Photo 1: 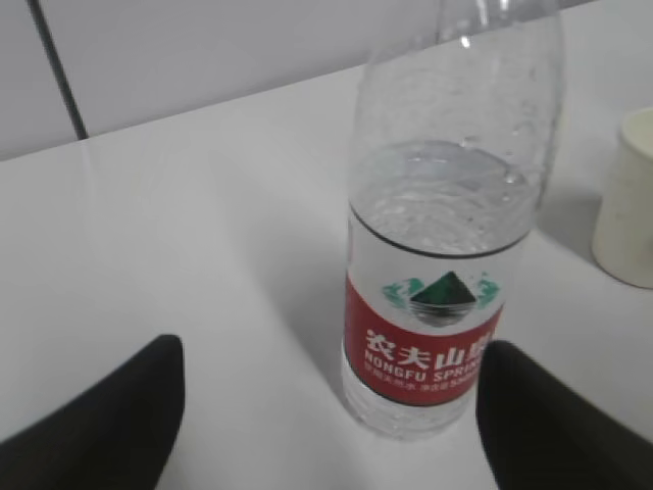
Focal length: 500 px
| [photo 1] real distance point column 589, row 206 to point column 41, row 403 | 35.7 cm |
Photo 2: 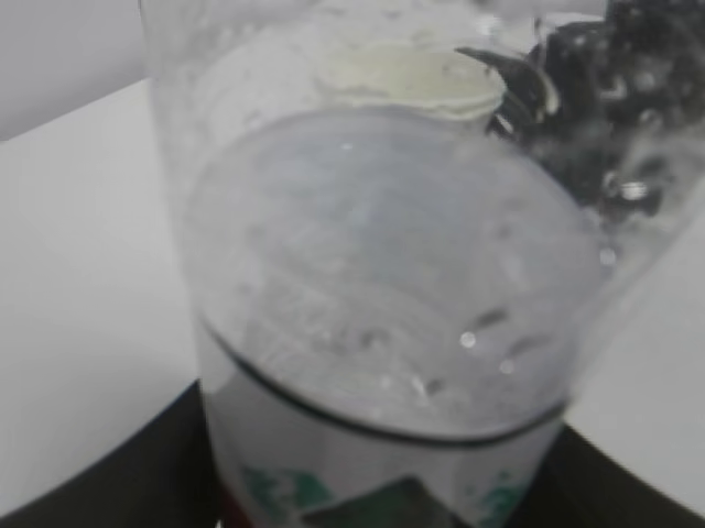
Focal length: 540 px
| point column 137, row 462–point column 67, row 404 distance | 14.5 cm |
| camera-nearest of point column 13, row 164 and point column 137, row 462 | point column 137, row 462 |
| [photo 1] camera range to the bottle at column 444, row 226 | 14.7 cm |
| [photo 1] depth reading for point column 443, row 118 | 45.5 cm |
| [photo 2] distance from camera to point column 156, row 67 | 39.6 cm |
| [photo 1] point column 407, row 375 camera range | 18.9 cm |
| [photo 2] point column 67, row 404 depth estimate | 20.1 cm |
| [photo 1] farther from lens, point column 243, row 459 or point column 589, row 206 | point column 589, row 206 |
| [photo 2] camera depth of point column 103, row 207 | 29.8 cm |
